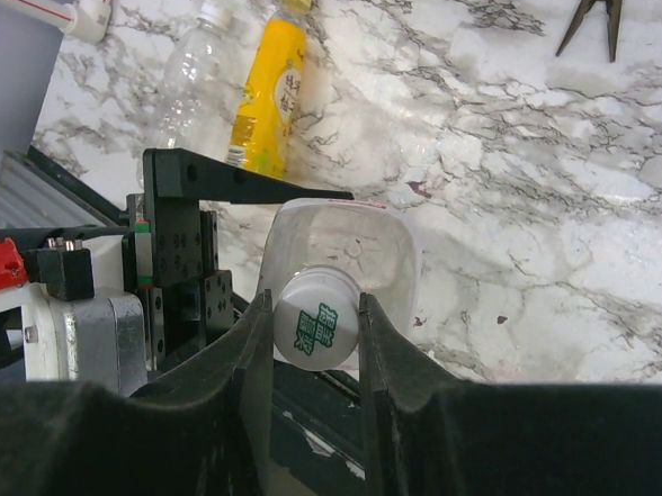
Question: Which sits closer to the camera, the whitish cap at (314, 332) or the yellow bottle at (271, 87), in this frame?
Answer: The whitish cap.

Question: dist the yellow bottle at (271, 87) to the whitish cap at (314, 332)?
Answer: 32.6 cm.

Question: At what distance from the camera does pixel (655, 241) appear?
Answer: 36.0 cm.

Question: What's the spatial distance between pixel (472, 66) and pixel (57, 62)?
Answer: 54.7 cm.

